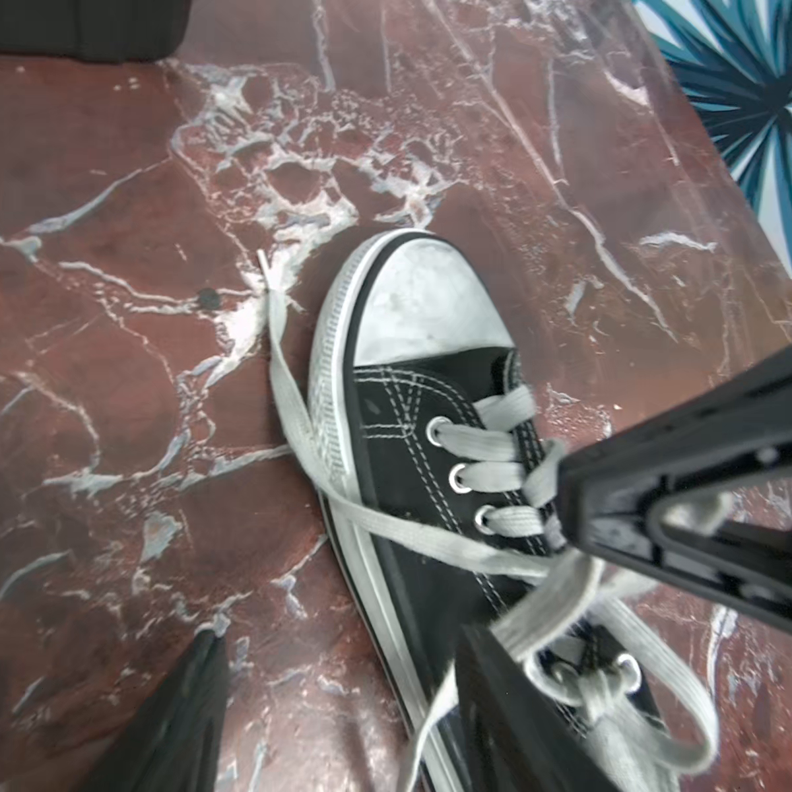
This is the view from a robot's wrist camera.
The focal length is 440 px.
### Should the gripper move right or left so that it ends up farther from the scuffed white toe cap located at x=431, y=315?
left

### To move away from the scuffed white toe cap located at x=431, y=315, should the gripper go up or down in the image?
down

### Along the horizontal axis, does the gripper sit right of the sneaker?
No

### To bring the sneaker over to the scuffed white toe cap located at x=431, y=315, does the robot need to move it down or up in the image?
up

